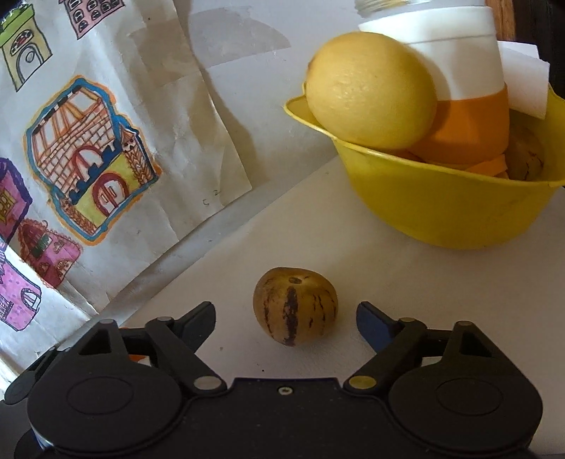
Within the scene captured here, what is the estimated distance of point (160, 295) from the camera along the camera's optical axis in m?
0.21

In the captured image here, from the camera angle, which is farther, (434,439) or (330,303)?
(330,303)

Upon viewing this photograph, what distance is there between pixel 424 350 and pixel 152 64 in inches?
8.30

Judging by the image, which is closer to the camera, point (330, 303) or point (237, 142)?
point (330, 303)

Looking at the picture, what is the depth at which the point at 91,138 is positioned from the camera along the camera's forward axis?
126mm

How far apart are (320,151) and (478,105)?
6.71 inches

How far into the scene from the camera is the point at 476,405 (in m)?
0.04

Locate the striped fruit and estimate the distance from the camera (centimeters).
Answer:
(295,305), 12.5 centimeters

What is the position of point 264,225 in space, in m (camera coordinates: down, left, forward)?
(-0.015, 0.017, 0.226)

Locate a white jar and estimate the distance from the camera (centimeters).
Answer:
(456, 53), 8.5 centimeters

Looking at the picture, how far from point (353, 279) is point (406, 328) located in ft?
0.28

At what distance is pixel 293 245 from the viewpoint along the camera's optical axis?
0.20 metres

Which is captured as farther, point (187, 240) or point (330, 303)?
point (187, 240)

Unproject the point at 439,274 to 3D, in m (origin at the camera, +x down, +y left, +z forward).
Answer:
(0.020, -0.100, 0.148)

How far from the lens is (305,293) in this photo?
0.13 m

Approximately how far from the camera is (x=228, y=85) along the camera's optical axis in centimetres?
17.2

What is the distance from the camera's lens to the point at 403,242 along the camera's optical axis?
6.76 inches

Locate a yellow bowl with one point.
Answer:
[441,212]

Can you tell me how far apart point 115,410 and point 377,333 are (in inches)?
3.87

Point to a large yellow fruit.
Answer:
(369, 90)

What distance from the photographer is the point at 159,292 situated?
21.5cm
